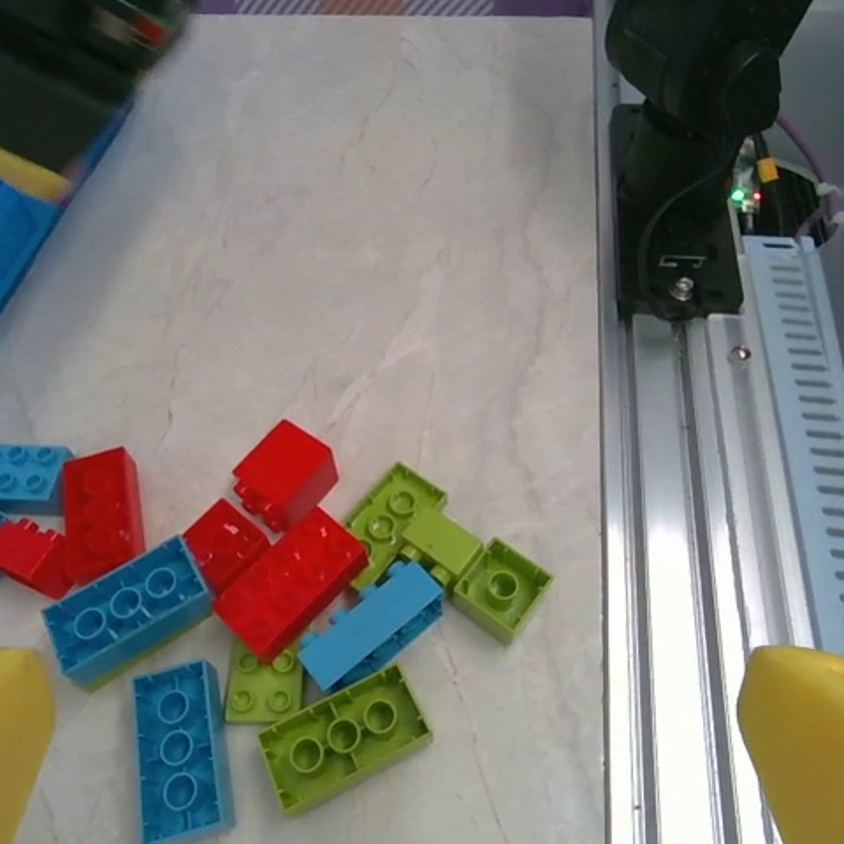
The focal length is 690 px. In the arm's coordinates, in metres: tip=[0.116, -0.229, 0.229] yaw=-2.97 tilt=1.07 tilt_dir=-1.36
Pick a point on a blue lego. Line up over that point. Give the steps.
Blue lego: at (178, 707)
Spot straight below the gripper: (435, 829)
Error right in the image ≈ -0.103 m
Error up in the image ≈ 0.043 m
Image right, in the arm's axes = (cos(yaw), sin(yaw)) = (cos(-2.97), sin(-2.97)) = (-0.985, -0.171)
Image up, in the arm's axes = (-sin(yaw), cos(yaw)) = (0.171, -0.985)
Move = error right * image right + error up * image up = -0.103 * (-0.985, -0.171) + 0.043 * (0.171, -0.985) = (0.109, -0.025) m
Target = tip + move = (0.116, -0.229) + (0.109, -0.025) = (0.225, -0.254) m
Distance to move = sqrt(0.109^2 + (-0.025)^2) = 0.112 m
Lined up to begin with (within 0.02 m)? 0.112 >= 0.02, so no
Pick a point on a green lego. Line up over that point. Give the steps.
Green lego: at (370, 725)
Spot straight below the gripper: (435, 829)
Error right in the image ≈ -0.023 m
Error up in the image ≈ 0.035 m
Image right, in the arm's axes = (cos(yaw), sin(yaw)) = (cos(-2.97), sin(-2.97)) = (-0.985, -0.171)
Image up, in the arm's axes = (-sin(yaw), cos(yaw)) = (0.171, -0.985)
Move = error right * image right + error up * image up = -0.023 * (-0.985, -0.171) + 0.035 * (0.171, -0.985) = (0.029, -0.031) m
Target = tip + move = (0.116, -0.229) + (0.029, -0.031) = (0.145, -0.260) m
Distance to move = sqrt(0.029^2 + (-0.031)^2) = 0.042 m
Lined up to begin with (within 0.02 m)? 0.042 >= 0.02, so no
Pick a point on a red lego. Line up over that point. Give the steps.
Red lego: at (271, 602)
Spot straight below the gripper: (435, 829)
Error right in the image ≈ -0.064 m
Error up in the image ≈ 0.081 m
Image right, in the arm's axes = (cos(yaw), sin(yaw)) = (cos(-2.97), sin(-2.97)) = (-0.985, -0.171)
Image up, in the arm's axes = (-sin(yaw), cos(yaw)) = (0.171, -0.985)
Move = error right * image right + error up * image up = -0.064 * (-0.985, -0.171) + 0.081 * (0.171, -0.985) = (0.077, -0.069) m
Target = tip + move = (0.116, -0.229) + (0.077, -0.069) = (0.193, -0.298) m
Distance to move = sqrt(0.077^2 + (-0.069)^2) = 0.103 m
Lined up to begin with (within 0.02 m)? 0.103 >= 0.02, so no
